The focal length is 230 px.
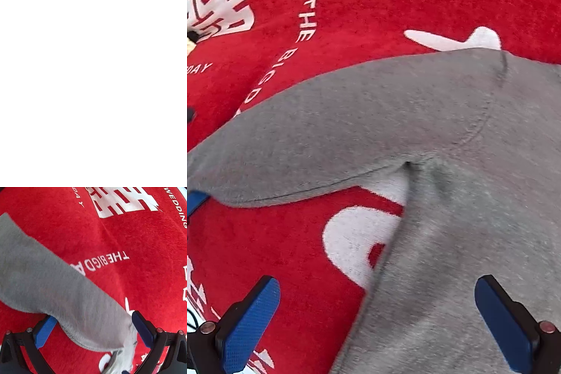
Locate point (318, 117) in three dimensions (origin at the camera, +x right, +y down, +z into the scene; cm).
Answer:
(-5.2, -6.6, 20.9)

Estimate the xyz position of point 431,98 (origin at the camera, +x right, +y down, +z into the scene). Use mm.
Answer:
(51, -81, 196)

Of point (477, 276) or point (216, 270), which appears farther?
point (216, 270)

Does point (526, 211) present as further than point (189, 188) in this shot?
No

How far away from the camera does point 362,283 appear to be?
15.2 centimetres

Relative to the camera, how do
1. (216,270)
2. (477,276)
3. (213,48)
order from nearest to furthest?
(477,276), (216,270), (213,48)

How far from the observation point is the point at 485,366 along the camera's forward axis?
0.108 metres

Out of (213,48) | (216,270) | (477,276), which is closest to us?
(477,276)

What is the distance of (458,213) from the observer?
0.501ft

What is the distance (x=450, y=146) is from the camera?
172mm

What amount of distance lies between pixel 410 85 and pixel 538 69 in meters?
0.155

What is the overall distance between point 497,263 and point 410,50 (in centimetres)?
24.6

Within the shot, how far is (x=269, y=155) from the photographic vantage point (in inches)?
8.01

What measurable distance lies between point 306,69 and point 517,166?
10.26 inches

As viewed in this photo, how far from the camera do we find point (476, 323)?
0.123 m

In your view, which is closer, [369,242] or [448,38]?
[369,242]

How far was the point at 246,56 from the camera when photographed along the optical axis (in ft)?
1.137

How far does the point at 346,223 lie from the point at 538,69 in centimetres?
26.3

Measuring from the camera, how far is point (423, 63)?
0.714 feet

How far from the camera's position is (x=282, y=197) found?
0.187 meters

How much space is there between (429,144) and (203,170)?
24.8 cm

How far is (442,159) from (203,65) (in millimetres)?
566

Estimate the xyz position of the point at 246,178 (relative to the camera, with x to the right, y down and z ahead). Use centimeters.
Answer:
(-12.2, -1.0, 20.0)
